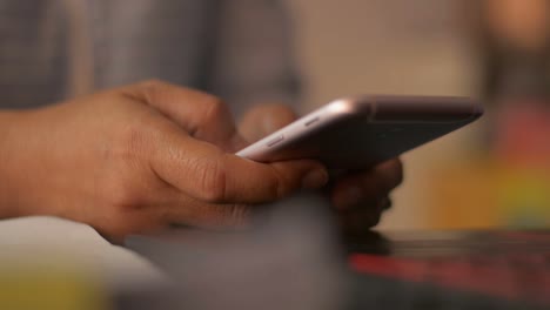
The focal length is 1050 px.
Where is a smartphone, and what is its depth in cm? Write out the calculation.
Pixel: (366, 129)
Edges: (239, 153), (481, 108)
Size in the image = sqrt((481 - 239)^2 + (153 - 108)^2) = 246 px
Actual size: about 10.8 cm
Depth = focal length * actual size / size in the image = 1050 * 10.8 / 246 = 46.1 cm
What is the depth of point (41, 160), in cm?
56.2
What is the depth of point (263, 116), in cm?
64.3
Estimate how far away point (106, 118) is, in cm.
53.9
